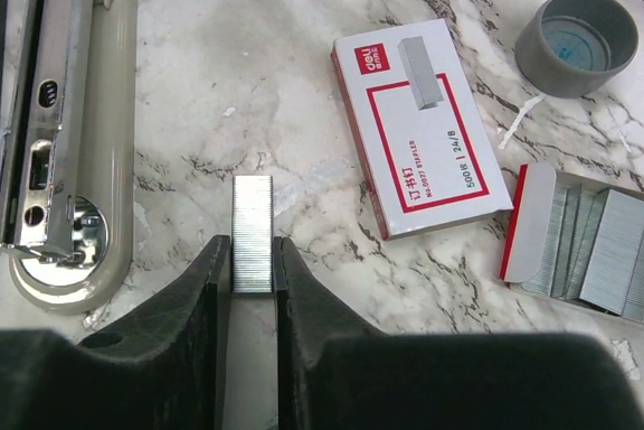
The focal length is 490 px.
The physical width of the red-and-white box located at (x=425, y=152) comes out to 1.6 inches.
The picture puts the grey cap located at (x=577, y=43) at a depth of 6.5 inches.
Measured in 3D, the distance from the grey cap located at (x=577, y=43) to the red-and-white box located at (x=425, y=152) is 2.8 inches.
